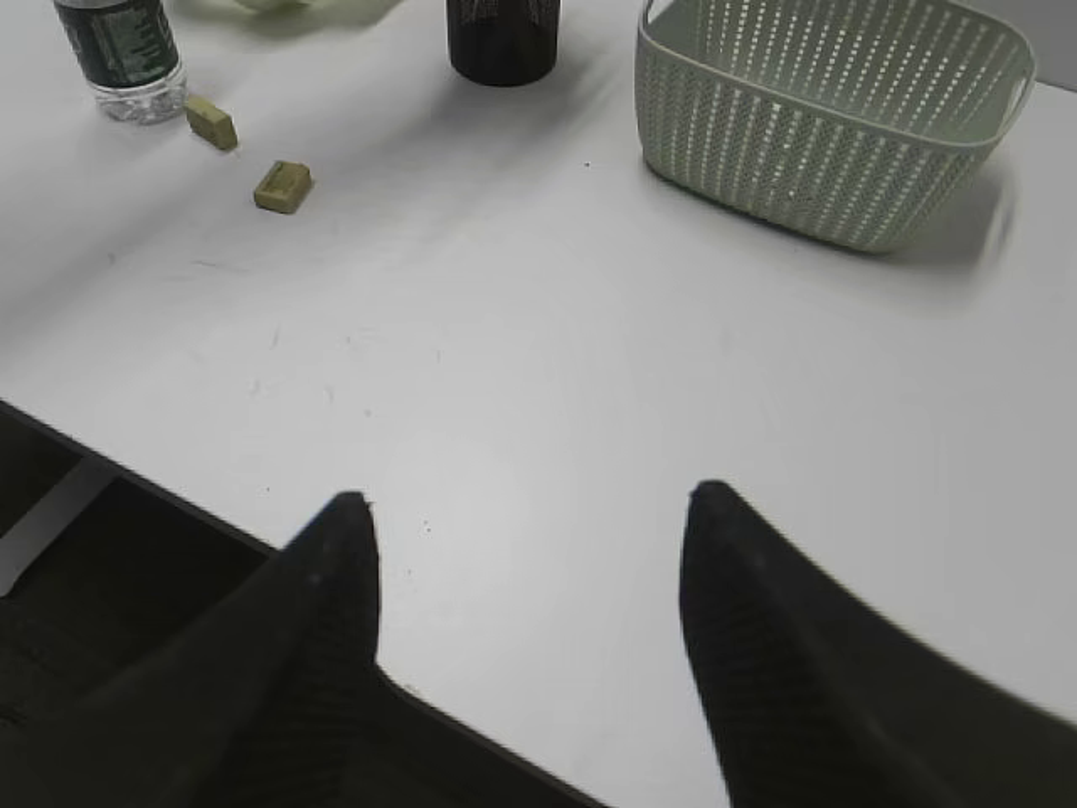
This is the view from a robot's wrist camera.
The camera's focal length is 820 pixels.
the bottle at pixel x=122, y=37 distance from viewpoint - 48.6 cm
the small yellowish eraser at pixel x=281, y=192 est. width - 2.4 cm
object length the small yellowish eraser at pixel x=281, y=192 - 3.4 cm
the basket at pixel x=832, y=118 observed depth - 41.8 cm
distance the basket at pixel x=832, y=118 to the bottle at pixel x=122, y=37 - 40.3 cm
